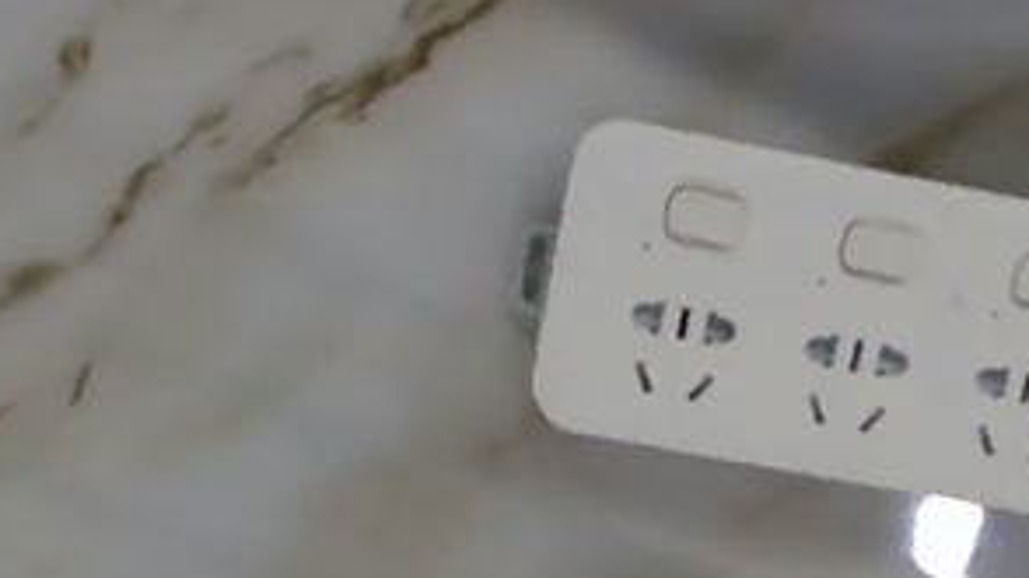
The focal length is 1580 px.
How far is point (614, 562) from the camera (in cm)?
40.6
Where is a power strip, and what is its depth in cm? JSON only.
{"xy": [838, 324], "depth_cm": 37.1}
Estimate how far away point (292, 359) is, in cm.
39.1
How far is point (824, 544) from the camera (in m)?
0.410
